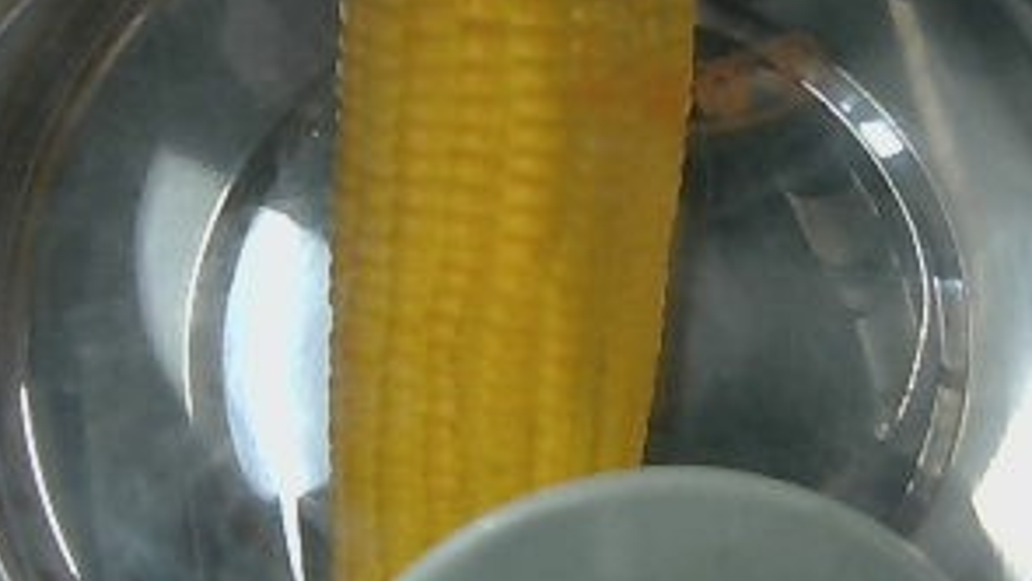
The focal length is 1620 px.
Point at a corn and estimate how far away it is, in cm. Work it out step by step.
Pixel: (512, 103)
Edges: (333, 222), (668, 236)
Span in the image = √((668 − 333)² + (236 − 222)²) = 335 px
Real span ≈ 4.8 cm
Depth = focal length × real span ÷ span in the image = 1620 × 4.8 ÷ 335 = 23.2 cm
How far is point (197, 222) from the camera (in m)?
0.26
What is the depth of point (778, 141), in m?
0.28
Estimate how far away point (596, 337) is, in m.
0.23
